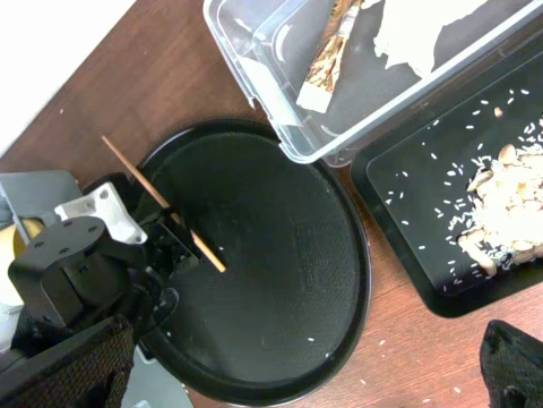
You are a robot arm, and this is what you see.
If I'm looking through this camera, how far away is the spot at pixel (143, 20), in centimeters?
Its depth is about 50.8 centimeters.
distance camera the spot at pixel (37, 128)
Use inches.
It's about 24.3 inches away.
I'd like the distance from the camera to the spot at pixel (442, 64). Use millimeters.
It's 345 millimeters away.
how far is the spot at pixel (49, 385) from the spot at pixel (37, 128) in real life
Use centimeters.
I get 65.7 centimeters.
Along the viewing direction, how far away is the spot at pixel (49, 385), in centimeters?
Its depth is about 6.9 centimeters.
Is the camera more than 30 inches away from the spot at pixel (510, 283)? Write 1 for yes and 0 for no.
0
